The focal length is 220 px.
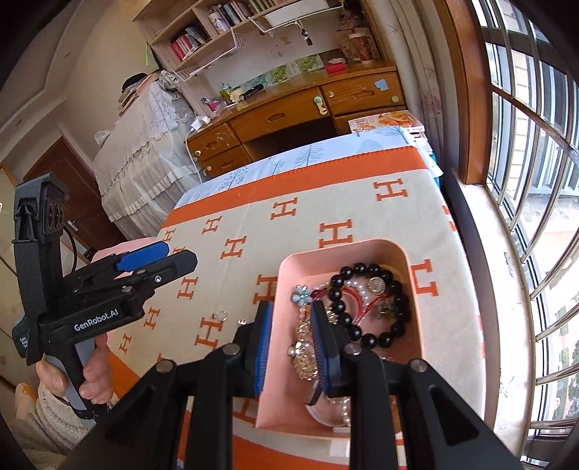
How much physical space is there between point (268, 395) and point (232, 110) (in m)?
1.276

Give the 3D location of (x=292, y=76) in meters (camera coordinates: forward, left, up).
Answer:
(1.122, -0.014, 1.128)

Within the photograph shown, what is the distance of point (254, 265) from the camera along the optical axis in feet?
1.049

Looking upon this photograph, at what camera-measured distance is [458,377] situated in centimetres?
12.8

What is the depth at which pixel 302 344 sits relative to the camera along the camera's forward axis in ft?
0.683

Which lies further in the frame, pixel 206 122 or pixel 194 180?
pixel 194 180

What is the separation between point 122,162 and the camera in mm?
1313

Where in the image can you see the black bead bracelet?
[398,289]

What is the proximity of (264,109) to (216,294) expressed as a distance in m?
0.921

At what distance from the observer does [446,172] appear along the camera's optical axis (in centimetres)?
79.7

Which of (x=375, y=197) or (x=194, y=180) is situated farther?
(x=194, y=180)

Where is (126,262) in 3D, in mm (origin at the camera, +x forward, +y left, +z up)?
(178, 165, -14)

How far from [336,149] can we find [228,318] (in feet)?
1.254

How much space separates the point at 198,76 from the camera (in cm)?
109.8

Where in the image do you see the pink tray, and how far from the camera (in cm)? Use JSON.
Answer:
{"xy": [401, 255], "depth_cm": 18.6}

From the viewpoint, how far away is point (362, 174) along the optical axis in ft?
1.120

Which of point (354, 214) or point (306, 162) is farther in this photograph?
point (306, 162)

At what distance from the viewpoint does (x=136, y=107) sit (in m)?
1.026

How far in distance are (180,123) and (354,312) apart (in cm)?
150.4
